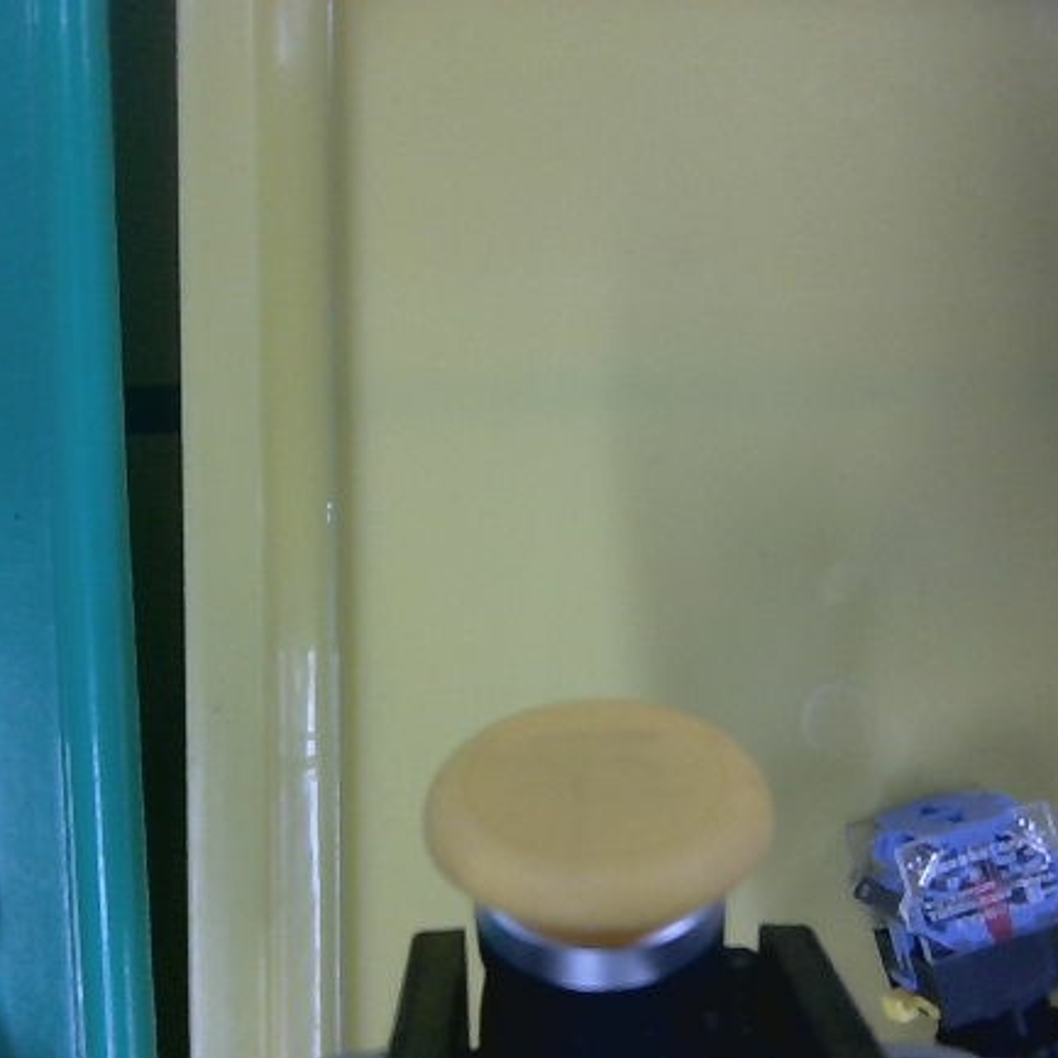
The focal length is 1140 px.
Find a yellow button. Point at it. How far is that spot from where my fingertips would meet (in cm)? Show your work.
Where the fingertips would meet: at (611, 995), depth ~ 16.0 cm
Yellow button: at (597, 819), depth ~ 14.1 cm
Forward = object depth - fingertip depth = 14.1 - 16.0 = -1.9 cm
Right of the fingertips ~ -0.3 cm
Down from the fingertips ~ -2.9 cm
Total distance = sqrt(forward**2 + right**2 + down**2) = sqrt((-1.9)**2 + (-0.3)**2 + (-2.9)**2) = 3.5 cm
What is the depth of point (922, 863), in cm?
22.2
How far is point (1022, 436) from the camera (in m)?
0.25
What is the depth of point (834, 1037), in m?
0.12
